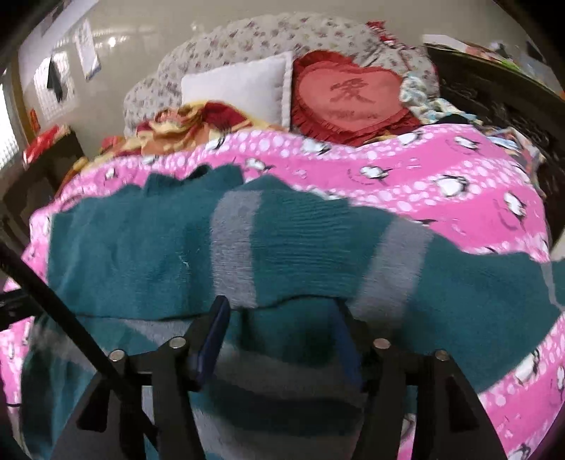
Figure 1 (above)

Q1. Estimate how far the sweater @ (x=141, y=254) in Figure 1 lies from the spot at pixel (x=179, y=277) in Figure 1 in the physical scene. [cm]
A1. About 4.5 centimetres.

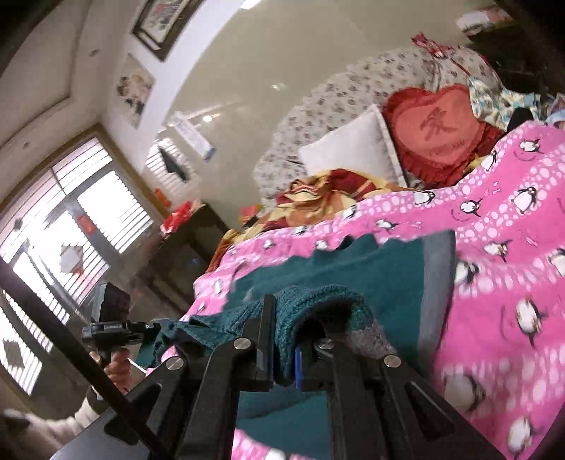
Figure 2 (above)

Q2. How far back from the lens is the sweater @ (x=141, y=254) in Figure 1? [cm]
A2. About 15.2 centimetres.

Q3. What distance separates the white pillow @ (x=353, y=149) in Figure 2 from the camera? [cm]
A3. About 69.0 centimetres.

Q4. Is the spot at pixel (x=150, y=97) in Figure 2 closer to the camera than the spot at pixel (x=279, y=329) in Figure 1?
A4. No.

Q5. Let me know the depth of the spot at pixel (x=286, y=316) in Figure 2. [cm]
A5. About 9.7 centimetres.

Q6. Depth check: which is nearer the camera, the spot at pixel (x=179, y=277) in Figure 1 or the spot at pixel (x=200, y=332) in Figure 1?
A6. The spot at pixel (x=200, y=332) in Figure 1.

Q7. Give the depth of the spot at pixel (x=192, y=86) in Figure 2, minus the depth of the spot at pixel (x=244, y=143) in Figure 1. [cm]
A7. 85.5 centimetres.

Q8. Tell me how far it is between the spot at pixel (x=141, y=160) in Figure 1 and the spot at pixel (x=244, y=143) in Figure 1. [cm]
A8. About 26.9 centimetres.

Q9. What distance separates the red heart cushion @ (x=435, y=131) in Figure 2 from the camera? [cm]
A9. About 46.1 centimetres.

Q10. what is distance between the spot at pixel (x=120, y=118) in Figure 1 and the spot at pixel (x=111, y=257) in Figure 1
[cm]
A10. About 146.7 centimetres.

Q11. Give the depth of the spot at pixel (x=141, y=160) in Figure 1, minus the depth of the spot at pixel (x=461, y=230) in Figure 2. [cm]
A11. 13.5 centimetres.

